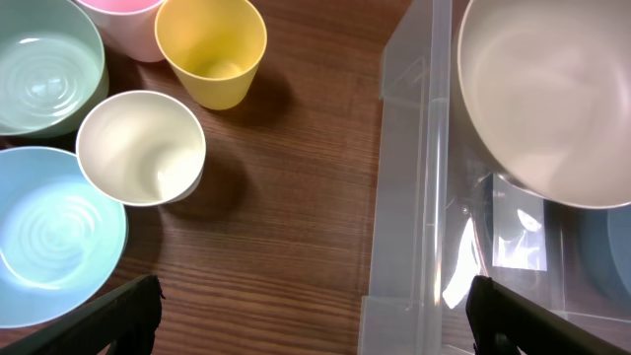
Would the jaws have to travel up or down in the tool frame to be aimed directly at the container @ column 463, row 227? down
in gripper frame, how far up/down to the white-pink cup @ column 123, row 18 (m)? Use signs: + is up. 0.075
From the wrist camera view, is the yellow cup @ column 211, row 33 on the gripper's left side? yes
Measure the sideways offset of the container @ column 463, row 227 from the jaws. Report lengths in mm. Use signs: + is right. 159
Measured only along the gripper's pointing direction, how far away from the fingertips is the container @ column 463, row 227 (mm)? 215
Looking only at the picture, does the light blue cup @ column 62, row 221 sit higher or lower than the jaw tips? higher
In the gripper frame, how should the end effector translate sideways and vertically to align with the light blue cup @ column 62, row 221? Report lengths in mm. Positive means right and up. -204, -71
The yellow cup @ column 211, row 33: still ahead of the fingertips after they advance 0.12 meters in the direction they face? yes
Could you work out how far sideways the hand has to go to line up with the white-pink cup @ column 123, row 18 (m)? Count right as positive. -0.134
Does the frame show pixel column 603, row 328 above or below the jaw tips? below
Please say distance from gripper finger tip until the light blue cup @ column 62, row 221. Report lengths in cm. 25.9
